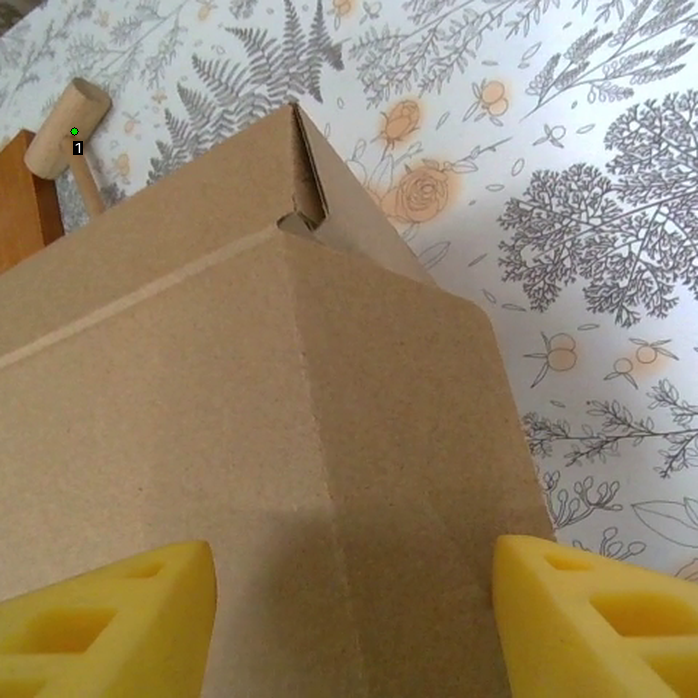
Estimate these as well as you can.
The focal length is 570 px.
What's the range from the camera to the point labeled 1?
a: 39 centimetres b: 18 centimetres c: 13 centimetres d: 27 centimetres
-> a
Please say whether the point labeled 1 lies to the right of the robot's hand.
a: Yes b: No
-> b
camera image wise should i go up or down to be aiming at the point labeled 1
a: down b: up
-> b
